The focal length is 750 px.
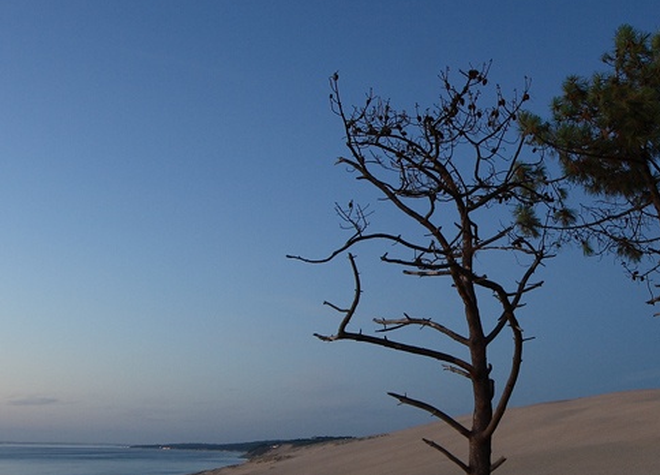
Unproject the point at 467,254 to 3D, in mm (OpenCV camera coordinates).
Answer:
(1521, 209, 8235)

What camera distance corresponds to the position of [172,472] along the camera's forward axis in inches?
2734

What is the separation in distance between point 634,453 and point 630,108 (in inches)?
747

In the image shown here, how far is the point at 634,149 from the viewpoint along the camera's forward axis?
10.3 meters

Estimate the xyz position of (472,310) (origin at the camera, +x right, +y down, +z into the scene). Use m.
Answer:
(1.60, 0.83, 8.28)

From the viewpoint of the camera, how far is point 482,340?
8.23m

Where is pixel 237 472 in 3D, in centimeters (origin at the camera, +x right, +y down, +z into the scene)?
(-633, 1627, 5022)

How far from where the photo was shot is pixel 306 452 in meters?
70.3

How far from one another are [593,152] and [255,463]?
5893 centimetres

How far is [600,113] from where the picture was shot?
10.3m

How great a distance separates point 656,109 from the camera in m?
9.87

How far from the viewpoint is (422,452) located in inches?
1417

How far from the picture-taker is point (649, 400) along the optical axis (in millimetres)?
43764

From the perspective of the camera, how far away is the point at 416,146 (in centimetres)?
812
